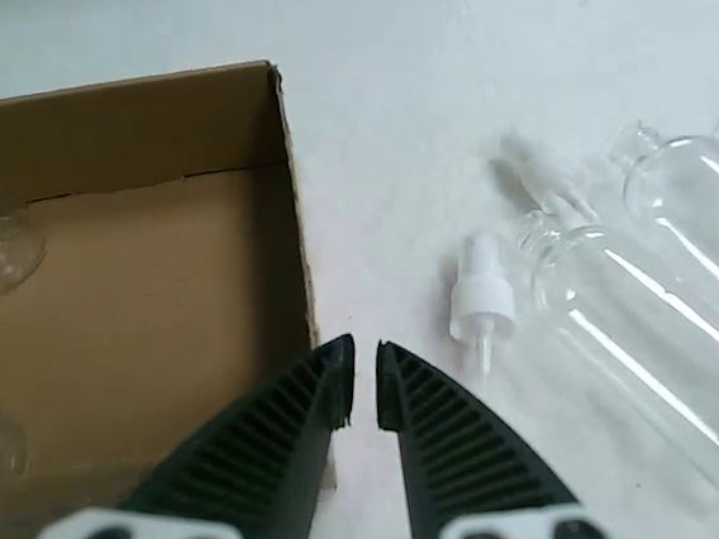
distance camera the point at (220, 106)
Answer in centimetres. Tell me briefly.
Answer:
Its depth is about 24.1 cm.
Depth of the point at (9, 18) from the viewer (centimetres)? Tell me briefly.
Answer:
36.8 cm.
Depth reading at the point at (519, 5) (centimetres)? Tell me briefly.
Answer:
35.4 cm.
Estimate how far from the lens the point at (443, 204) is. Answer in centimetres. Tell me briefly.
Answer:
Estimated at 26.6 cm.
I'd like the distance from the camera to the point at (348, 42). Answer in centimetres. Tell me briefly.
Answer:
Roughly 34.0 cm from the viewpoint.
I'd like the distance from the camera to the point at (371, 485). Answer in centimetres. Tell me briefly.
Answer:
Somewhere near 19.5 cm.
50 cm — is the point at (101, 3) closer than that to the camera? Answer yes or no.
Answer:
Yes
